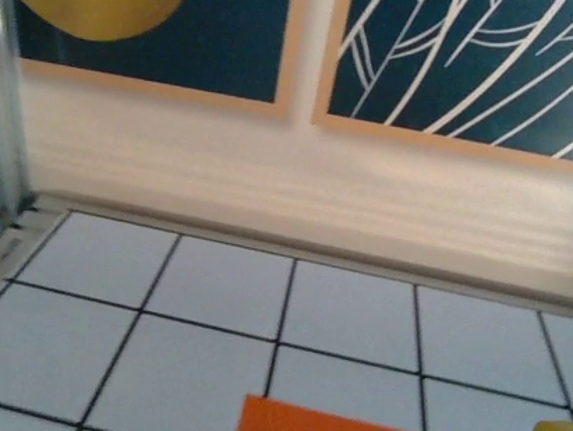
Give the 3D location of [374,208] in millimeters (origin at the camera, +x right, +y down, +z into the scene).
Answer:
(73, -5, 471)

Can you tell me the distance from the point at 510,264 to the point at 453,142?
121 millimetres

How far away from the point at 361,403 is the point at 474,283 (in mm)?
182

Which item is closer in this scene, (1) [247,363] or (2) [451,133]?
(1) [247,363]

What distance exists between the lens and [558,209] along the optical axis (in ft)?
1.48

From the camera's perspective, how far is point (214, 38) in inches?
16.60

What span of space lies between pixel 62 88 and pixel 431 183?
1.035 feet

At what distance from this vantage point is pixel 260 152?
46.1 centimetres

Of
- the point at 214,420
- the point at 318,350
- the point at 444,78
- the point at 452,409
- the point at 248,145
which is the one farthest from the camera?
the point at 248,145

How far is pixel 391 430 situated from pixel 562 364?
0.16 m

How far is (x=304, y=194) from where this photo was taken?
47.3 cm

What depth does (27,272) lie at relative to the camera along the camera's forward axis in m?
0.40

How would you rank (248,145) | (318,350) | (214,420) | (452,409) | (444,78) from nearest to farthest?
(214,420)
(452,409)
(318,350)
(444,78)
(248,145)

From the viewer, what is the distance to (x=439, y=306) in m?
0.44

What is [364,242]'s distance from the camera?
48.6cm

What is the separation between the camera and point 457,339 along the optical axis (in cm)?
41.3

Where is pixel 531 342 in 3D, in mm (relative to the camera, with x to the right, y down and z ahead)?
(184, 96, 423)

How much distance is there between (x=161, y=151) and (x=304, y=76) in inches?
5.46

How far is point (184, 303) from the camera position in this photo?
40.0 centimetres

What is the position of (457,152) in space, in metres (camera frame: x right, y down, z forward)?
(0.132, -0.048, 0.440)

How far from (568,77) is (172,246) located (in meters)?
0.32

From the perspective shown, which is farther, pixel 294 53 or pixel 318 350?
pixel 294 53

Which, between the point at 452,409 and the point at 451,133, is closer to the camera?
the point at 452,409
